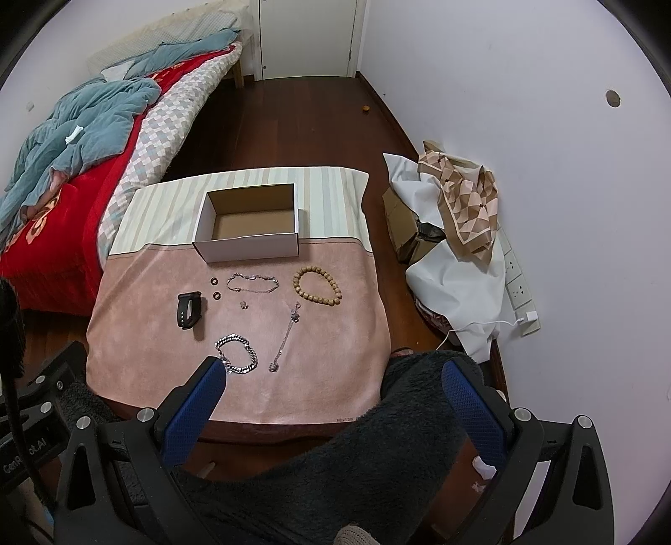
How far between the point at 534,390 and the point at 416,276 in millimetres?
576

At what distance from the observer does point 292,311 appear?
42.1 cm

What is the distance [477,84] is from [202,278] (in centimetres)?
106.3

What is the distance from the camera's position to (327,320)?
419 millimetres

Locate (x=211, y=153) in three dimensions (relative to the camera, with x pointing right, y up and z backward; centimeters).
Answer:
(-71.0, 76.5, -123.7)

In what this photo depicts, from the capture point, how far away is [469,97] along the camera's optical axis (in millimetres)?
682

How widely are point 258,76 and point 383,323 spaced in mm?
2483

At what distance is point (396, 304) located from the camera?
0.93m

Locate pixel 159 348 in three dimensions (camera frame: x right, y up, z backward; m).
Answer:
(-0.305, -0.111, -0.368)

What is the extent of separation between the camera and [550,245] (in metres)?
0.53

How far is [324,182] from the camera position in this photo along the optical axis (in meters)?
0.55

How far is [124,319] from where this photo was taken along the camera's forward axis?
0.38m

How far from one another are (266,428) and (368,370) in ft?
0.60

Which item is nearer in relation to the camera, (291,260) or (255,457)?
(291,260)

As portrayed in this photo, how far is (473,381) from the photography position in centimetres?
8.4

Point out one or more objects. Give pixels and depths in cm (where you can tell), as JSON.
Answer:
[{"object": "thin chain", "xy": [287, 338]}, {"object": "carton", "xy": [400, 225], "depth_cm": 90.1}, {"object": "wooden bead bracelet", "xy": [317, 286]}, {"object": "chunky silver chain bracelet", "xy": [237, 354]}, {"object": "thin silver bracelet", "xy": [252, 283]}, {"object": "pink cloth", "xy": [336, 336], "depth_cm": 40.9}]

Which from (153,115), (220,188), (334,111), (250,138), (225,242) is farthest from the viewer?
(334,111)

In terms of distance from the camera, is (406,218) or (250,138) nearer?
(406,218)
